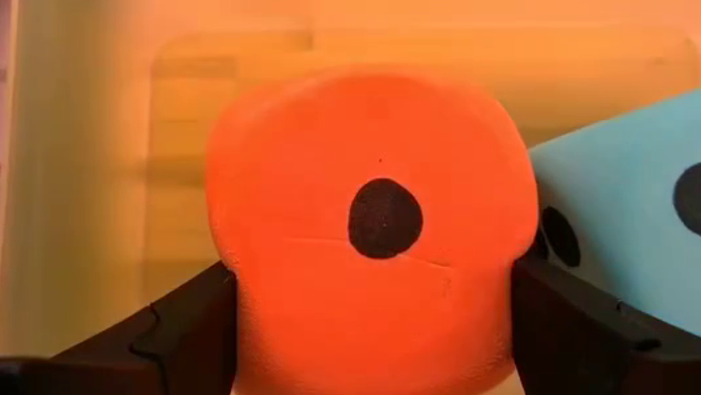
Measure how far point (666, 148) and the pale yellow tray at (75, 149) are from each other.
Roughly 20.3 cm in a straight line.
Which of these two is further from the camera: the pale yellow tray at (75, 149), the orange die at (371, 234)?
Probably the pale yellow tray.
Distance, the orange die at (371, 234) to the teal die at (655, 242)?
About 6.0 cm apart.
How far from the camera would you say the teal die at (655, 242) is?
Estimated at 9.3 cm.
